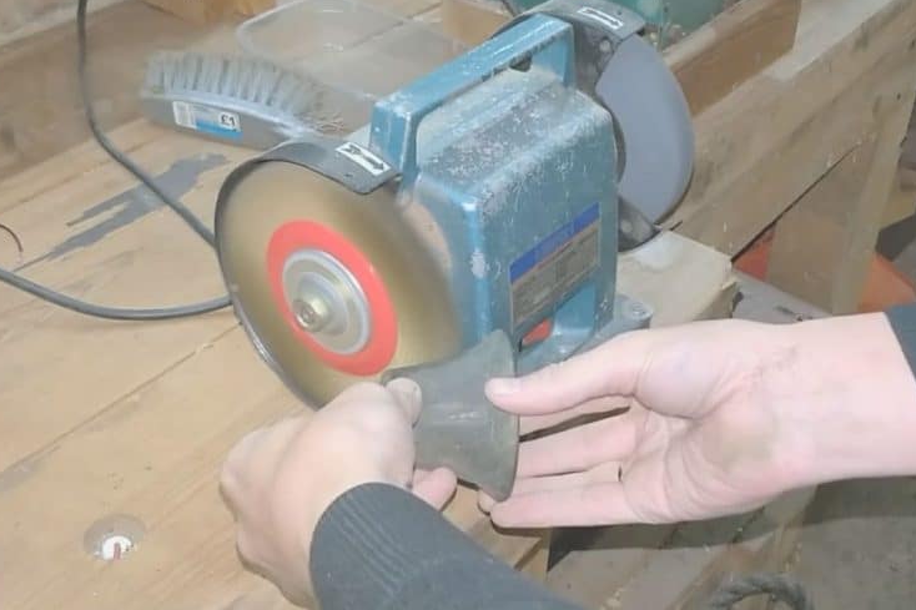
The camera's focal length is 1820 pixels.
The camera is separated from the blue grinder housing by 1.1 m.
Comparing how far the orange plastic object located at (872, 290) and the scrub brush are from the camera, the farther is the orange plastic object.
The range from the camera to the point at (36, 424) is 1.2 m.
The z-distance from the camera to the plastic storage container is 1.6 m.
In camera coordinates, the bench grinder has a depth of 1.1 m.
